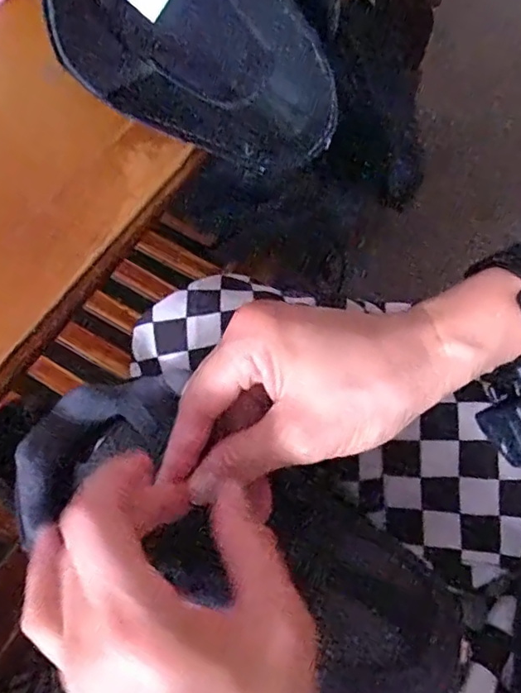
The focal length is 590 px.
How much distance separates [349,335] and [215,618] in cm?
11.6

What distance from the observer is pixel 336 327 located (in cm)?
24.4

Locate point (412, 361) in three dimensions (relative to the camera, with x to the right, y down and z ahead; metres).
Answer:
(0.061, 0.006, 0.239)

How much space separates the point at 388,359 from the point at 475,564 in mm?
168

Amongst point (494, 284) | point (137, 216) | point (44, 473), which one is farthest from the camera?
point (137, 216)

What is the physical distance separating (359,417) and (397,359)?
28 mm

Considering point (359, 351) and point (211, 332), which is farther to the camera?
point (211, 332)

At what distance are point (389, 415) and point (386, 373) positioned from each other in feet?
0.057

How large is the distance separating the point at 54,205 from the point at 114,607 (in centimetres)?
33.2

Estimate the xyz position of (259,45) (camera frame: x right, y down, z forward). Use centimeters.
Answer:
(-0.1, -23.6, 45.4)

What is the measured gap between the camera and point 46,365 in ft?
2.568

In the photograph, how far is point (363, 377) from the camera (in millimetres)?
235

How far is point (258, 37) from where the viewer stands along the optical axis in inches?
17.76

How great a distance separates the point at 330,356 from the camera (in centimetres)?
23.6

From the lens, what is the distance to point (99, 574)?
0.612 ft

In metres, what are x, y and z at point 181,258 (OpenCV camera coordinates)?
(-0.117, -0.131, 0.865)

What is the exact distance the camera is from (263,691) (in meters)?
0.187

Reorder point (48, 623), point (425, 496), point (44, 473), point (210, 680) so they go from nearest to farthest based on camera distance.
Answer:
point (210, 680), point (48, 623), point (44, 473), point (425, 496)

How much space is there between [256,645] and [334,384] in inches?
3.78

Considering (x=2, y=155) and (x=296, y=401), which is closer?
(x=296, y=401)

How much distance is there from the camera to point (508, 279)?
248mm

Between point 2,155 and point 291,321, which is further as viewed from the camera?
point 2,155

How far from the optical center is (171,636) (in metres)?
0.179
